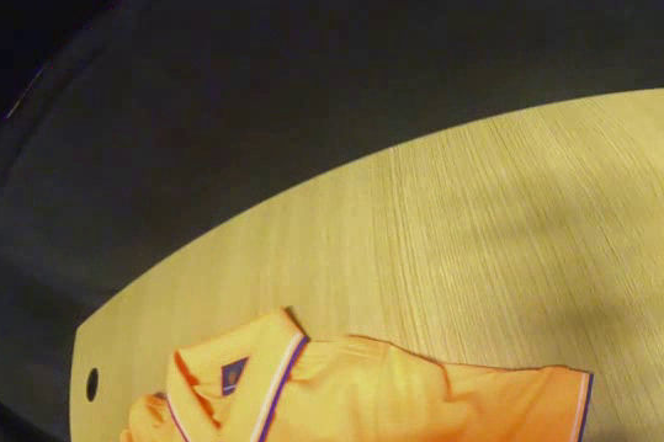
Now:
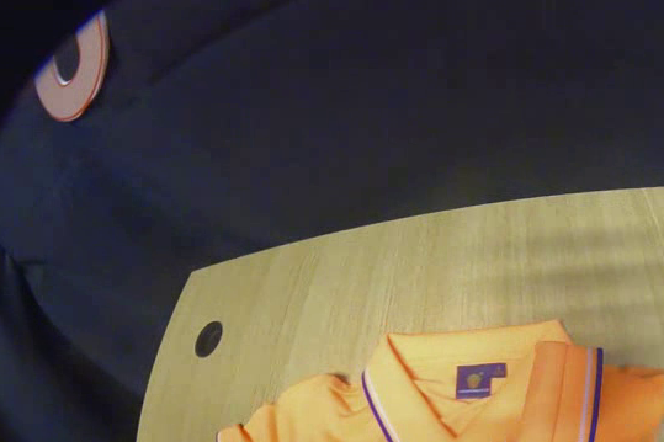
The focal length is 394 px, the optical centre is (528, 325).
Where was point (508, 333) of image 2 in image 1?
[248, 328]
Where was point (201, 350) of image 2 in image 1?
[90, 395]
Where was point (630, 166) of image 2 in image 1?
[352, 134]
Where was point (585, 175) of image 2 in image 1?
[317, 155]
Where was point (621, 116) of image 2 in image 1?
[308, 92]
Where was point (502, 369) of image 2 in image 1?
[247, 363]
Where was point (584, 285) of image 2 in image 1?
[314, 265]
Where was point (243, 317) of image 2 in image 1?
[110, 356]
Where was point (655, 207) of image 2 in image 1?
[394, 166]
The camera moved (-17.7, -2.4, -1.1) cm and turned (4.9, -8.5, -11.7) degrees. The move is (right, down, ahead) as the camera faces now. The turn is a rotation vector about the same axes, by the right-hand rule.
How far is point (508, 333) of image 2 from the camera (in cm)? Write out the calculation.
In image 1: (248, 328)
Lens distortion: too large to triangulate
Depth by eye ≈ 32.0 cm
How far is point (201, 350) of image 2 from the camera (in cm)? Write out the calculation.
In image 1: (90, 395)
Lens distortion: too large to triangulate
Depth by eye ≈ 37.6 cm
